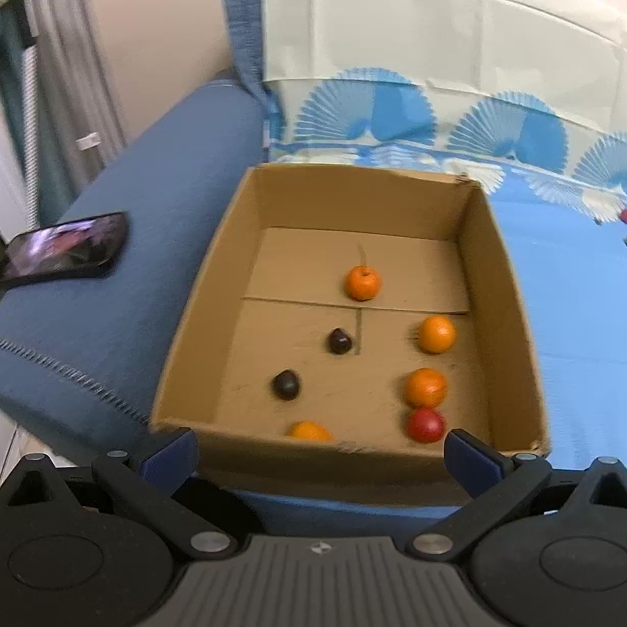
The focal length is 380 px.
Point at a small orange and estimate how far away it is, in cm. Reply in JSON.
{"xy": [426, 387], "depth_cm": 32.9}
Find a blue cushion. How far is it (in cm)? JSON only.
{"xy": [69, 357], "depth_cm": 24.7}
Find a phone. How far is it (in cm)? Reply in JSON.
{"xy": [75, 249], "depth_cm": 28.5}
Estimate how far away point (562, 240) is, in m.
0.53
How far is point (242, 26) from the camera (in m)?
0.51
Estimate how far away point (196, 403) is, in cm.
30.8
